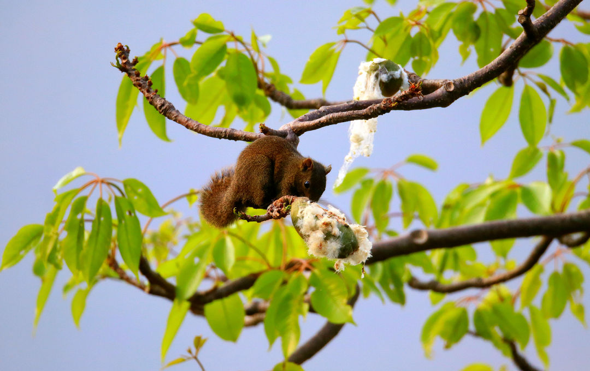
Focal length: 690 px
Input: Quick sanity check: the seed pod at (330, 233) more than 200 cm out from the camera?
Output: no
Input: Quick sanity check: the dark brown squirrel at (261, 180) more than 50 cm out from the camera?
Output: yes
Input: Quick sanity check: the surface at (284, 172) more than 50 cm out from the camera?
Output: yes
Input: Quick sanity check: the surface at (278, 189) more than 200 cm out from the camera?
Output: no
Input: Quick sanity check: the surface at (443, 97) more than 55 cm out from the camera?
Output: yes
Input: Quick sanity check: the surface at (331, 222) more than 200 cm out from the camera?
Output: no
